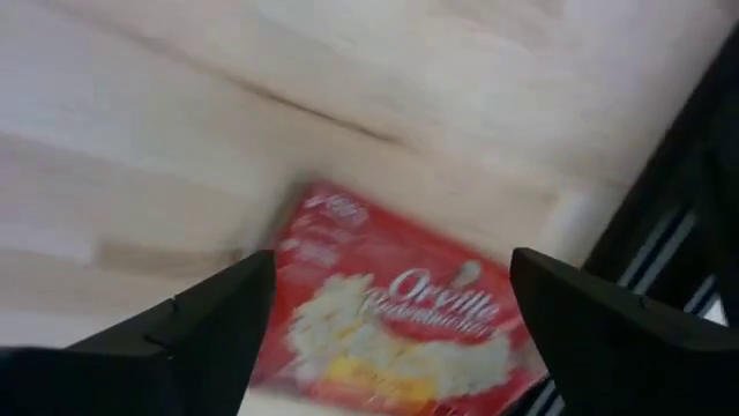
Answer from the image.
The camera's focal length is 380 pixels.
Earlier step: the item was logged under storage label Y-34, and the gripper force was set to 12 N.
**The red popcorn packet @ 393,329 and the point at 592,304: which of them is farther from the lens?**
the red popcorn packet @ 393,329

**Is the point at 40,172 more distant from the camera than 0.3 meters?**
no

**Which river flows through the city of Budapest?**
The Danube

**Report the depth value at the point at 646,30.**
0.16 meters

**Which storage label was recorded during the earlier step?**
Y-34

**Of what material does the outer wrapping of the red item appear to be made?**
It appears to be made of thin, glossy plastic film.

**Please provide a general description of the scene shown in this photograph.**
A red popcorn packet bearing the name Orville lies on a pale surface with a wood-like grain. Two dark gripper jaws extend into the view from either side of the packet. A black object with light stripes is partly visible along the right edge, and the image is somewhat blurred.

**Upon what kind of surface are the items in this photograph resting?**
A light, wood-grained surface

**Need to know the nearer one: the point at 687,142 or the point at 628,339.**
the point at 628,339

